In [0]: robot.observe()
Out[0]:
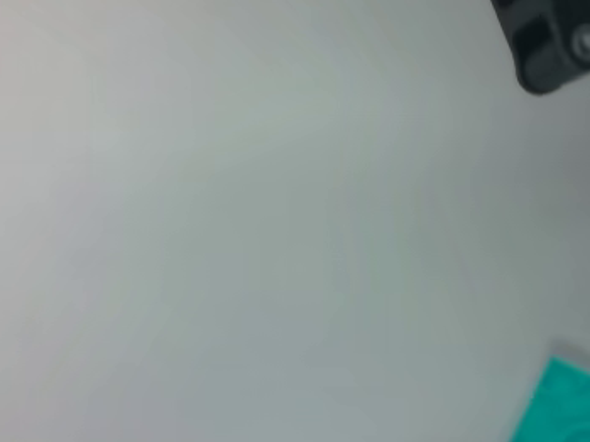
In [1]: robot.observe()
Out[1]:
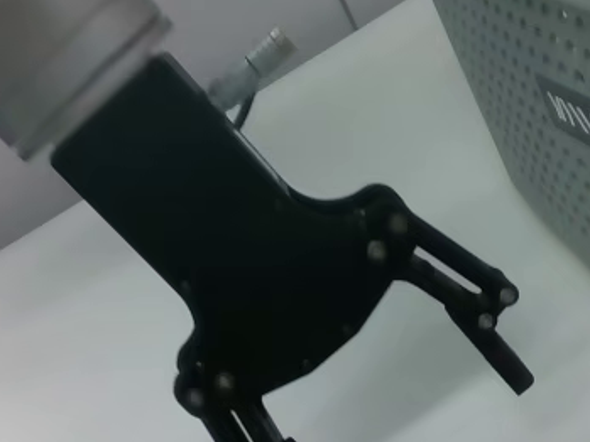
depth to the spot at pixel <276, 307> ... 288 millimetres
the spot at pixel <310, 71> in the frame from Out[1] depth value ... 721 millimetres
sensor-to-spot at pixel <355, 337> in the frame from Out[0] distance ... 238 millimetres
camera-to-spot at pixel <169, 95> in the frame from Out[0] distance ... 273 millimetres
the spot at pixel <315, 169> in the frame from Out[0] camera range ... 258 millimetres
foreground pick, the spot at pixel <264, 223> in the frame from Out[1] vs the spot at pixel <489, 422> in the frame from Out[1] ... the spot at pixel <264, 223> in the frame from Out[1]
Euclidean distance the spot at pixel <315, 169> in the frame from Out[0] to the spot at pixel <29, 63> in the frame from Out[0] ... 85 millimetres
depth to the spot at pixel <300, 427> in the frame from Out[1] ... 423 millimetres
